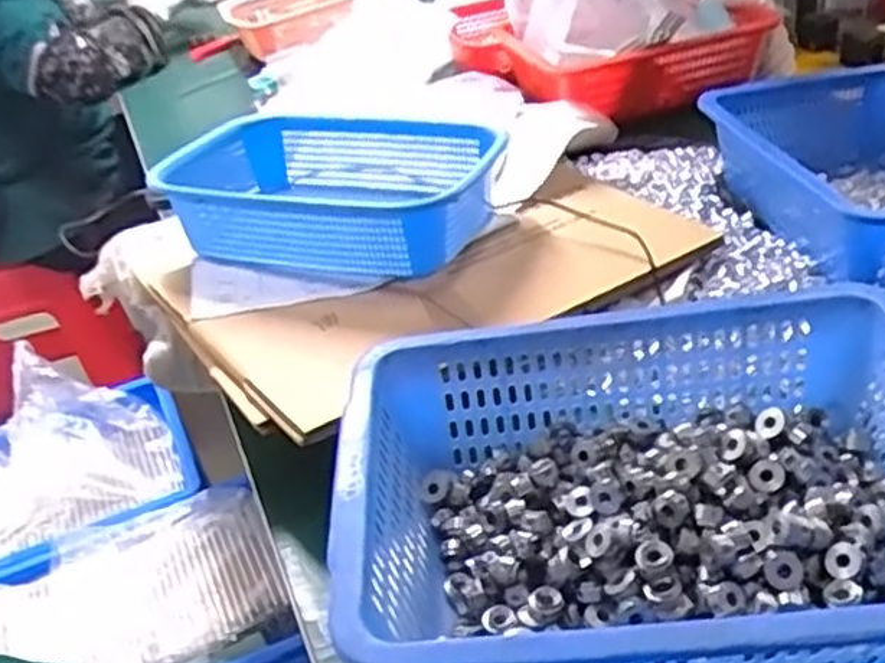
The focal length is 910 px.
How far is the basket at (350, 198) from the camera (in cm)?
84.4
